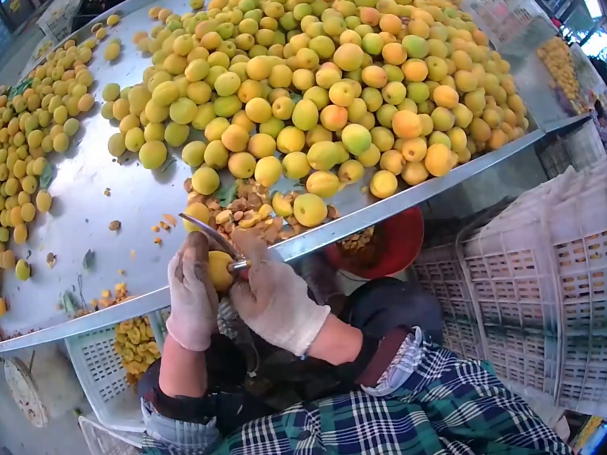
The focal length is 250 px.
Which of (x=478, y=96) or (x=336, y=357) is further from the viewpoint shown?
(x=478, y=96)

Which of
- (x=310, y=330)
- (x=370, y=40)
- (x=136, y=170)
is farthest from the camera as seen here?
(x=136, y=170)

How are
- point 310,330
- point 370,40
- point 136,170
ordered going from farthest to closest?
1. point 136,170
2. point 370,40
3. point 310,330

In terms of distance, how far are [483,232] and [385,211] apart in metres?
0.33

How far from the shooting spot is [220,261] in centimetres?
24.3

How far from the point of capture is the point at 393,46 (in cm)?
31.5

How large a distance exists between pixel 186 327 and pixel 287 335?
100mm

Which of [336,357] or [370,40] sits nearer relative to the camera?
[336,357]

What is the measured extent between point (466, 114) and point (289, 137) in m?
0.33

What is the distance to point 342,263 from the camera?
2.232 ft

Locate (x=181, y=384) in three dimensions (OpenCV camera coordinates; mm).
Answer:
(-129, 171, 204)

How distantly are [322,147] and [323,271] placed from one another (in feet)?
1.41

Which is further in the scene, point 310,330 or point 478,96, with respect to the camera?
point 478,96

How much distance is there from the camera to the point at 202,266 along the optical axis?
0.718 feet

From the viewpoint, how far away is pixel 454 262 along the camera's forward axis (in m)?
0.58

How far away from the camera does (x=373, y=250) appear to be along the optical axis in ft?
2.28

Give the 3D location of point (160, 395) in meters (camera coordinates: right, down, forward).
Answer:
(-0.159, 0.193, 0.196)

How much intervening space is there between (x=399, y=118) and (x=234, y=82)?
265 mm

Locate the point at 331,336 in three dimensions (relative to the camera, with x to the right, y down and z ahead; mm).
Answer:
(30, 115, 241)

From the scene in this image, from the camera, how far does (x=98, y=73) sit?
0.41 metres

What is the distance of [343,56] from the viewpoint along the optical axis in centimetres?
33.1

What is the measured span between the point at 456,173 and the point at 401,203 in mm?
143

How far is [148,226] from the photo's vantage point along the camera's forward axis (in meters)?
0.35
